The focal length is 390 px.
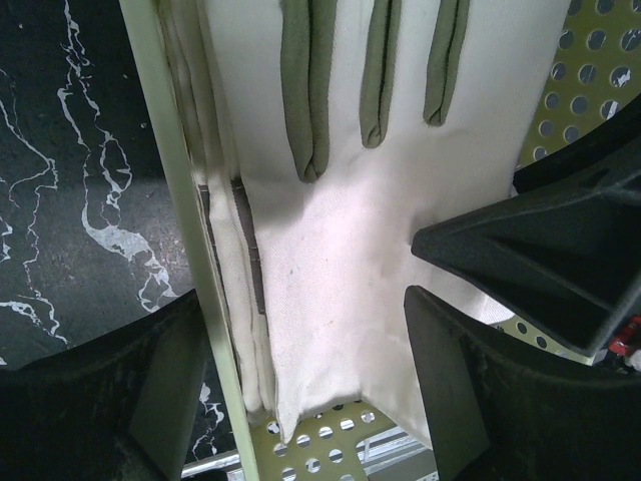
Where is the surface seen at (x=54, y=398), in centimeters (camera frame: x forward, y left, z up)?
(5.7, 3.8, -2.3)

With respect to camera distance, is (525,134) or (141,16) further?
(525,134)

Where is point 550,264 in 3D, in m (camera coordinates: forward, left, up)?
(0.142, -0.087, -0.007)

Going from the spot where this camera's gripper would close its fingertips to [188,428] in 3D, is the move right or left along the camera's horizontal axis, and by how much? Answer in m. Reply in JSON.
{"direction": "left", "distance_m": 0.037}

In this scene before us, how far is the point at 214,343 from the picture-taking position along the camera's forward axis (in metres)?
0.123

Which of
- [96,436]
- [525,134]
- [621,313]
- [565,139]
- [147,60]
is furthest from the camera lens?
[565,139]

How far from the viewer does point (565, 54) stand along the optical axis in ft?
0.606

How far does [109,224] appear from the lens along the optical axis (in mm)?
181

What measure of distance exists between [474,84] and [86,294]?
7.92 inches

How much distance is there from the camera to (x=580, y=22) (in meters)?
0.180

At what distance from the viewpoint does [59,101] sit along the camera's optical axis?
15.4 cm

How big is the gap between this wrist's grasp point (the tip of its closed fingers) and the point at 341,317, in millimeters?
64

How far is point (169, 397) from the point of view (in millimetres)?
102

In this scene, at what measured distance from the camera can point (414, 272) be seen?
20.4 centimetres

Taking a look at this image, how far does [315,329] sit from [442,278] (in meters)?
0.070

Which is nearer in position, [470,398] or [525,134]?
[470,398]

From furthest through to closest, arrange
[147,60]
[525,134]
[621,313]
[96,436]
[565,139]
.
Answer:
[565,139] > [525,134] > [621,313] > [147,60] > [96,436]

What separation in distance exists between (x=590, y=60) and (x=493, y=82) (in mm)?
62

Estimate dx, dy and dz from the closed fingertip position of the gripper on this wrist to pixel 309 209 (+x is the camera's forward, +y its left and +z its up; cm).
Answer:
(2.1, 0.1, 3.3)

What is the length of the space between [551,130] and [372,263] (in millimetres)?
115

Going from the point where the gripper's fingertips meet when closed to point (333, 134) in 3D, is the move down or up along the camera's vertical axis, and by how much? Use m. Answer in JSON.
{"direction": "up", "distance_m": 0.062}

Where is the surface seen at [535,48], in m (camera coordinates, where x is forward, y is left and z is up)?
(0.156, -0.090, 0.079)

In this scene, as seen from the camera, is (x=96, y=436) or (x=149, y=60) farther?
(x=149, y=60)

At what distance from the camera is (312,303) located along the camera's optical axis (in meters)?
0.195

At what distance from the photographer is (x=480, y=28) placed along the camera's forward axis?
147mm

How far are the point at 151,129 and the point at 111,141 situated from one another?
0.057 ft

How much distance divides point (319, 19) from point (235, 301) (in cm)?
11.9
